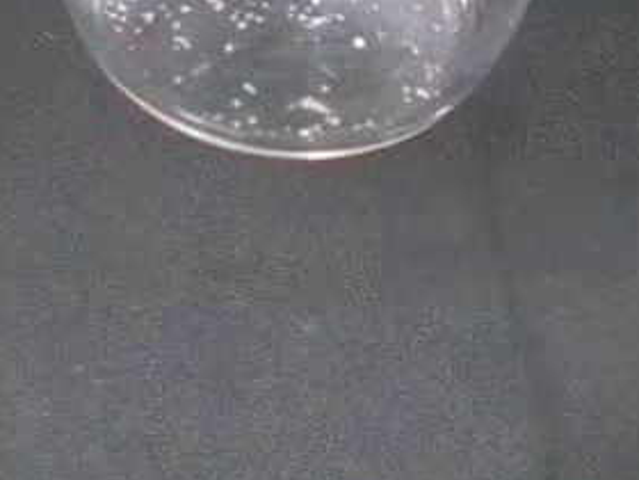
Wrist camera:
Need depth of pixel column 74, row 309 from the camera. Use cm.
31.6
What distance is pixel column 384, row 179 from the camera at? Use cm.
35.2
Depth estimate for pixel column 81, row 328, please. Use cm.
31.3
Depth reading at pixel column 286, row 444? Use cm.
30.6
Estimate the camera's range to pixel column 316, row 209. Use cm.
34.3
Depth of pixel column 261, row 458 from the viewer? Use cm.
30.3
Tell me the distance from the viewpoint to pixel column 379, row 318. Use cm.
32.8
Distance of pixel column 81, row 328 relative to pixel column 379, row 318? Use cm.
6.9
